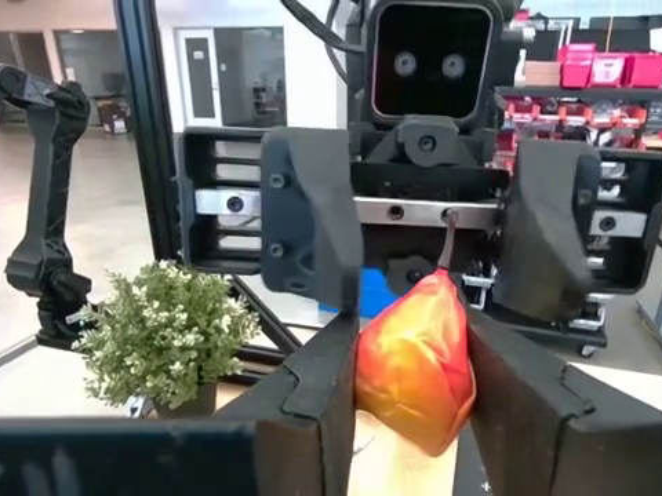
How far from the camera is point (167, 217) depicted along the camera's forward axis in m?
0.58

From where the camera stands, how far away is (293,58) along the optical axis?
15.019 feet

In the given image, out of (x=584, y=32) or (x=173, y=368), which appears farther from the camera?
(x=584, y=32)

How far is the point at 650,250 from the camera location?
0.544 ft

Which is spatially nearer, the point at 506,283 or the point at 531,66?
the point at 506,283

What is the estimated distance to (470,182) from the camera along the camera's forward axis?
16.9 centimetres

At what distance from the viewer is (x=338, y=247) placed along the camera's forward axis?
0.358 feet

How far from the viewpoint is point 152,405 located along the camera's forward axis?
0.61 m

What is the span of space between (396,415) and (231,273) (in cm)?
11.3

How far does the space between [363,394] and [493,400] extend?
0.95 inches

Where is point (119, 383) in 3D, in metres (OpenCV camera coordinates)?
(-0.213, 0.137, 0.461)

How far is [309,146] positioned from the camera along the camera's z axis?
0.14 m

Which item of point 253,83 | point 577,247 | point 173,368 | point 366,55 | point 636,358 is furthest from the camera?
point 253,83

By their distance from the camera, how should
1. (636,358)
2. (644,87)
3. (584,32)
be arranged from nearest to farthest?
1. (644,87)
2. (636,358)
3. (584,32)

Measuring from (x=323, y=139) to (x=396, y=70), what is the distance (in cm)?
5.1

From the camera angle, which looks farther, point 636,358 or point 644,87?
point 636,358

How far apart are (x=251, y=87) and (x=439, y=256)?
5151mm

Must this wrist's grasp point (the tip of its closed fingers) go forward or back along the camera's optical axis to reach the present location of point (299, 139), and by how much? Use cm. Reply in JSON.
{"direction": "forward", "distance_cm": 3.6}

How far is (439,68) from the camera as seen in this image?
0.17 meters

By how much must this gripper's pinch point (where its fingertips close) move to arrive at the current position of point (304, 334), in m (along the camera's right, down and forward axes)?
(-0.061, 0.122, 0.623)

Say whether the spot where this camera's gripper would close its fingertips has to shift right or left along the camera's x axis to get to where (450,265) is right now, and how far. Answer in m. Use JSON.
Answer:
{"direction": "right", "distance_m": 0.030}

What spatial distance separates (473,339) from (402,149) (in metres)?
0.10

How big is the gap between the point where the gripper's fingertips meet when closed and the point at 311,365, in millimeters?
41

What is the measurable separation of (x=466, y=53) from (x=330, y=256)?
0.11m

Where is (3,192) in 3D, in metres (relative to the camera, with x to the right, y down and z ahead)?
(-3.444, -0.589, 4.901)

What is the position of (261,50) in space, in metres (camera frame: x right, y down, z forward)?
(-0.728, -2.097, 4.765)

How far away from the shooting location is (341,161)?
0.14 metres
